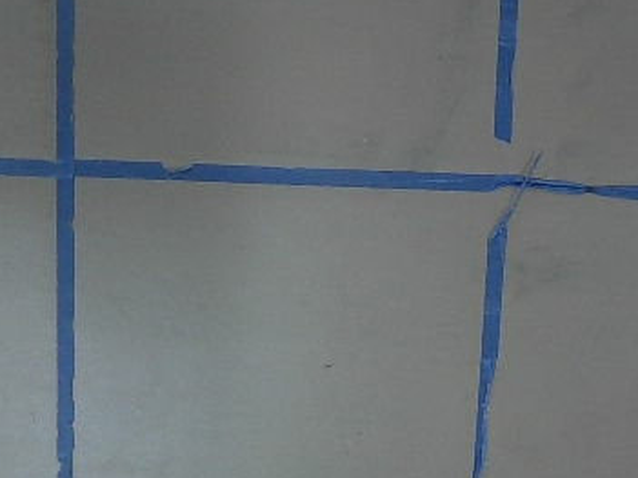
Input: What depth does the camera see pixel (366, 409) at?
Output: ~49.0 cm
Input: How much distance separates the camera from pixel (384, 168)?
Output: ~47.2 cm
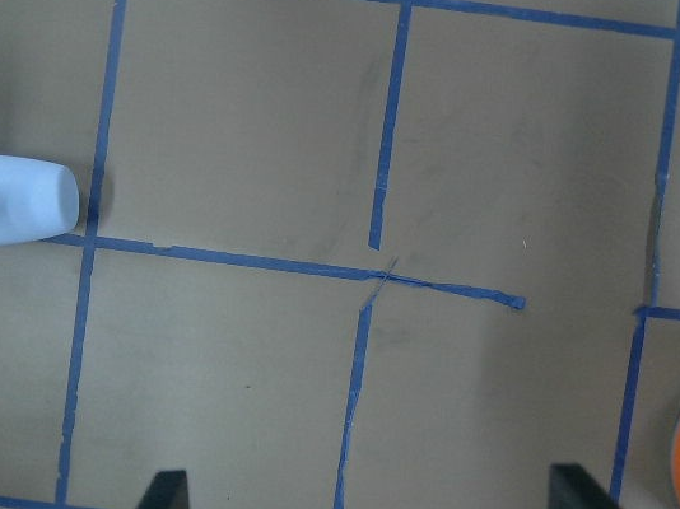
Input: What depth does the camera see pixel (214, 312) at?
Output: ~50.9 cm
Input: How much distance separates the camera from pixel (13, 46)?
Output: ~50.0 cm
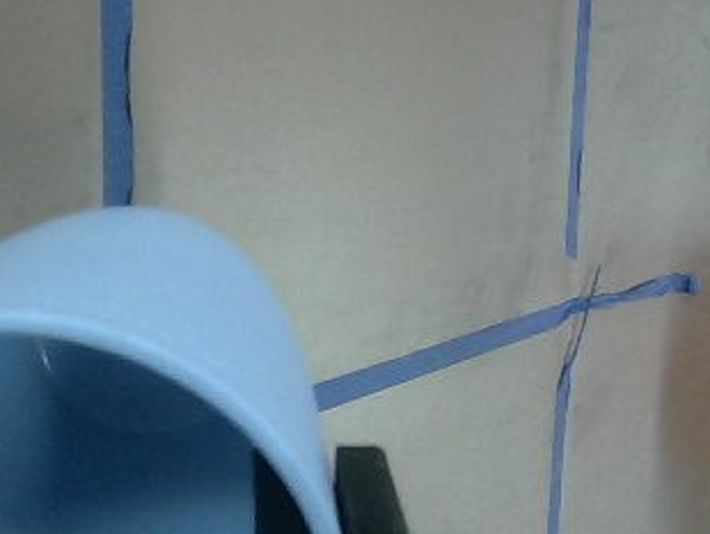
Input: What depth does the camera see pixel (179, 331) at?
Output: ~14.4 cm
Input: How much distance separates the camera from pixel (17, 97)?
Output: ~24.1 cm
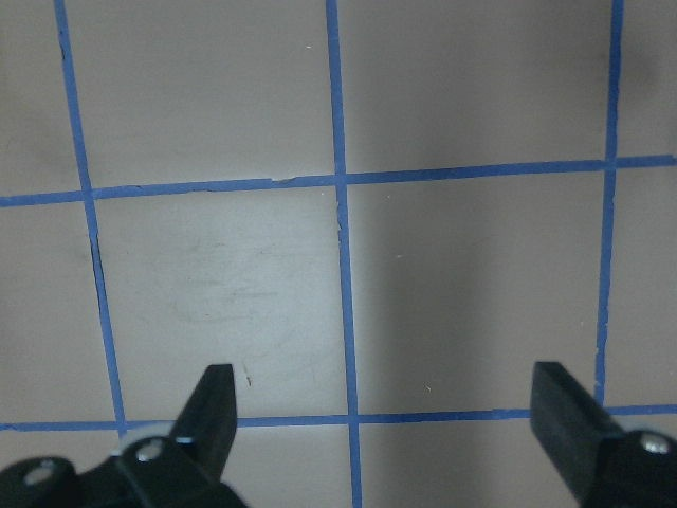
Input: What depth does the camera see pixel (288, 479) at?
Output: ~51.3 cm
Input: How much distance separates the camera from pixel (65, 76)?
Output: ~44.6 cm
